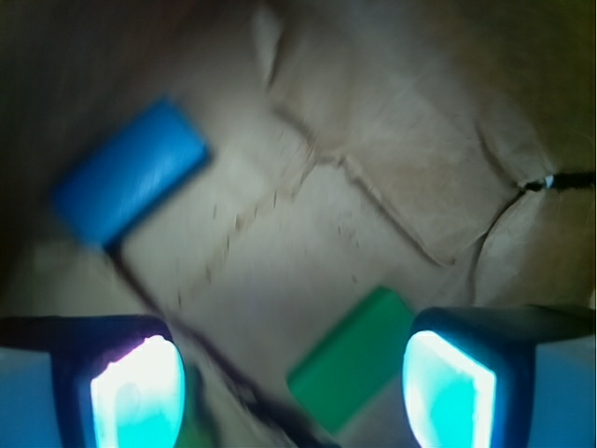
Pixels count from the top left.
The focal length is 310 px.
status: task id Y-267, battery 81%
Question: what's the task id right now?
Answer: the task id is Y-267.

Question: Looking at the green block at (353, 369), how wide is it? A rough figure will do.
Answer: 3 cm.

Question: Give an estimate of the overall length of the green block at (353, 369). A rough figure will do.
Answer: 6 cm.

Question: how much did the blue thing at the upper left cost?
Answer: i can't tell what it cost from a photo.

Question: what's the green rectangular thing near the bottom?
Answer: a green block

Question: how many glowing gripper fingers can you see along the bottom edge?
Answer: there are two glowing gripper fingers.

